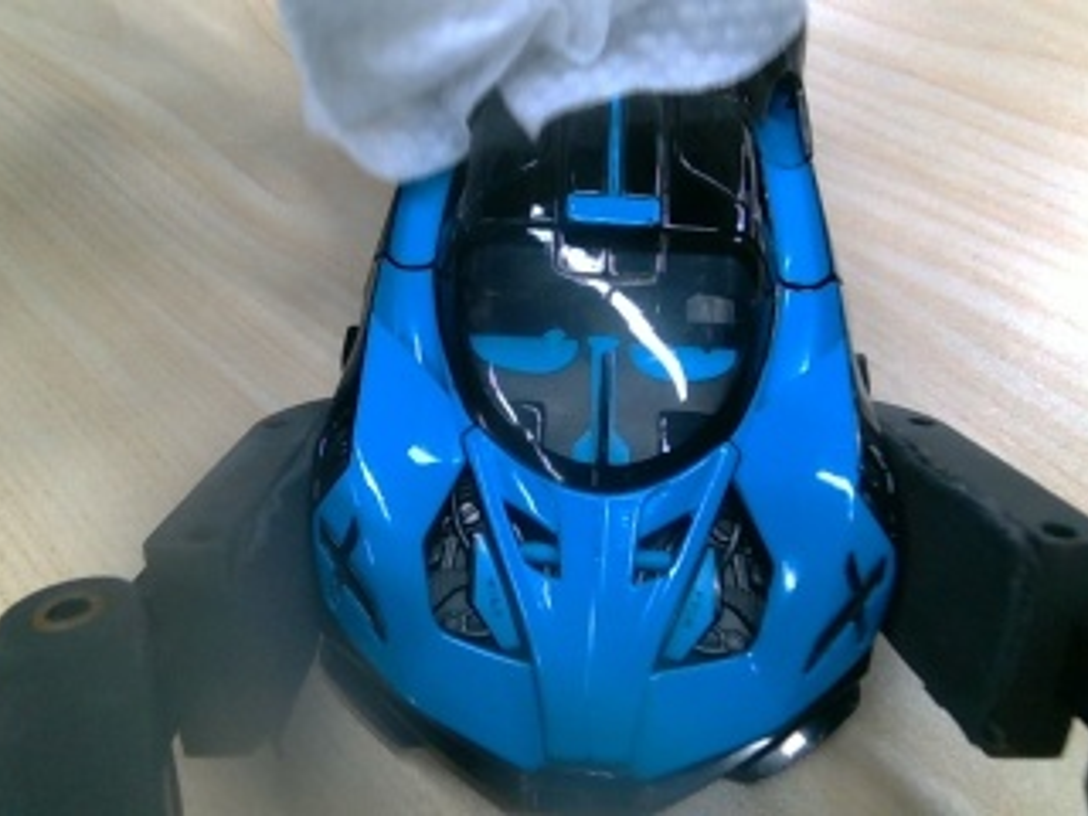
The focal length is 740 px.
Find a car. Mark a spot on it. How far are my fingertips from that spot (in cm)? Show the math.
Where the fingertips would meet: pixel (580, 450), depth: about 11.2 cm
Car: pixel (600, 511), depth: about 7.3 cm
Forward = object depth - fingertip depth = 7.3 - 11.2 = -3.9 cm
Right of the fingertips: about -0.1 cm
Down from the fingertips: about 0.4 cm
Total distance = sqrt(forward^2 + right^2 + down^2) = sqrt((-3.9)^2 + (-0.1)^2 + 0.4^2) = 3.9 cm
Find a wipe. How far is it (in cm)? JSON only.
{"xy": [406, 59], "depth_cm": 8.5}
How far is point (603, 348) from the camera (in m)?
0.080
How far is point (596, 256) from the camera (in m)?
0.081
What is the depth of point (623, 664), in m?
0.068
